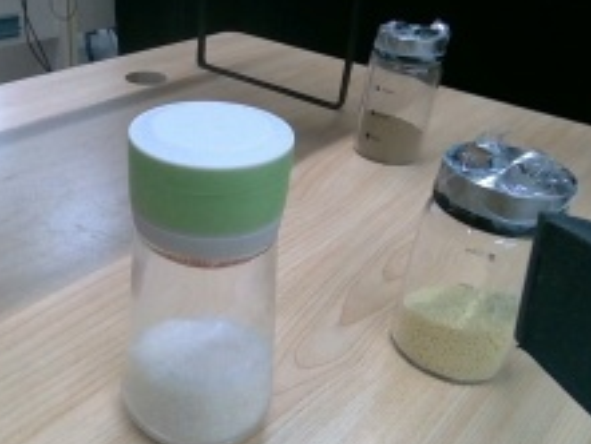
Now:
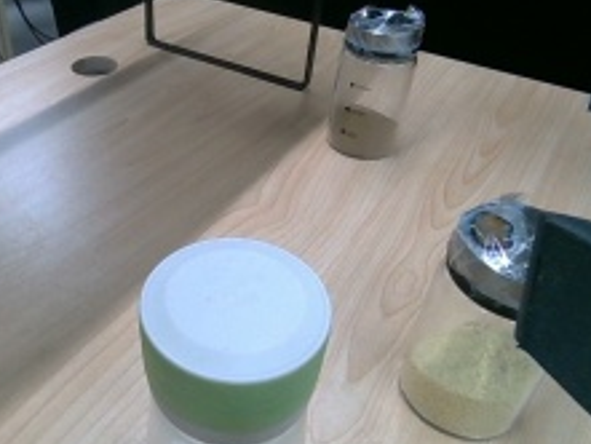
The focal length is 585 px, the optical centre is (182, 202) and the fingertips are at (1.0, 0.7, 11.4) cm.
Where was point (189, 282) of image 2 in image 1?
[173, 117]
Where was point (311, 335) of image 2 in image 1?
[276, 145]
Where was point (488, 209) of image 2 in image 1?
[474, 143]
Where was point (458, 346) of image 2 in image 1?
[449, 294]
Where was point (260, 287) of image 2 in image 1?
[237, 124]
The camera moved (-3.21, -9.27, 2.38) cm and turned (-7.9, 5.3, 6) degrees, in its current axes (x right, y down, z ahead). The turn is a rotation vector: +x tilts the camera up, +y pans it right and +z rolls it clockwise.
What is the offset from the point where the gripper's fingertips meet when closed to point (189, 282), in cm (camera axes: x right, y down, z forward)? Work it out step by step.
Match in image 1: (173, 117)
Lens distortion: small
With the camera's turn undone = (173, 117) rotated by (7.9, -5.3, -6) degrees = (104, 36)
Parallax in y = 36 - 282 = -246 px
Pixels from centre = 36 - 202 = -166 px
Depth = (focal length * move down - pixels from centre * move ahead) / parallax = (585 * (-9.27) - (-166) * 2.38) / (-246) = (-5422.95 - (-395.08)) / (-246) = -5027.87 / (-246) = 20.4 cm
Right of the camera = (x - centre x) * depth / focal length = (189 - 182) * 20.4 / 585 = 0.2 cm
Down from the camera = (y - centre y) * depth / focal length = (282 - 202) * 20.4 / 585 = 2.8 cm
Offset = (right, down, depth) - fingertips = (0.2, 2.8, 20.4) - (1.0, 0.7, 11.4) = (-0.8, 2.1, 9.0) cm
Would the fingertips close on that exact spot? no
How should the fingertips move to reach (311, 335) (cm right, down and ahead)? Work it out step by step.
Match in image 1: (276, 145)
Lens distortion: small
With the camera's turn undone = (276, 145) rotated by (7.9, -5.3, -6) degrees = (212, 56)
Parallax in y = 56 - 335 = -279 px
Pixels from centre = 56 - 202 = -146 px
Depth = (focal length * move down - pixels from centre * move ahead) / parallax = (585 * (-9.27) - (-146) * 2.38) / (-279) = (-5422.95 - (-347.48)) / (-279) = -5075.47 / (-279) = 18.2 cm
Right of the camera = (x - centre x) * depth / focal length = (311 - 182) * 18.2 / 585 = 4.0 cm
Down from the camera = (y - centre y) * depth / focal length = (335 - 202) * 18.2 / 585 = 4.1 cm
Offset = (right, down, depth) - fingertips = (4.0, 4.1, 18.2) - (1.0, 0.7, 11.4) = (3.0, 3.4, 6.8) cm
Would the fingertips close on that exact spot? no
